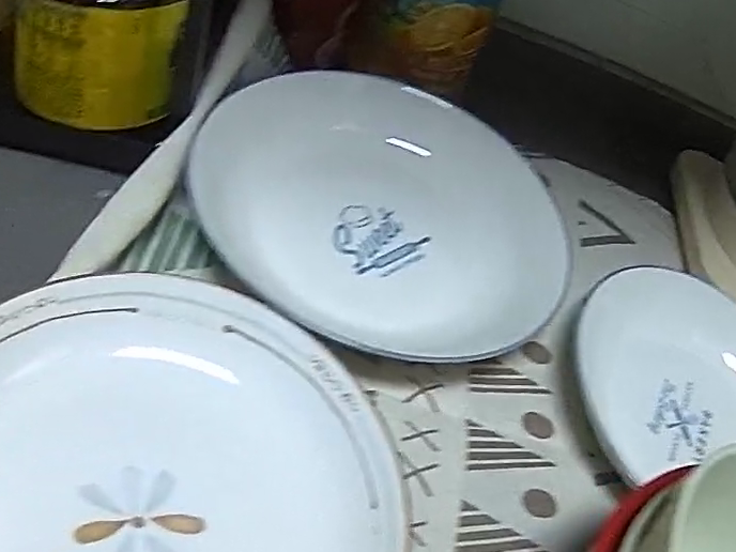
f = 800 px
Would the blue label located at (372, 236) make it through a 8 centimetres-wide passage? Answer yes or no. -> yes
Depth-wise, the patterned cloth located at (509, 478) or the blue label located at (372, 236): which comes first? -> the patterned cloth
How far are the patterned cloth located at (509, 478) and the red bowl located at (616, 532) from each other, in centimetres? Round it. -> 10 centimetres
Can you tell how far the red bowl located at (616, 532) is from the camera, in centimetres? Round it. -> 26 centimetres
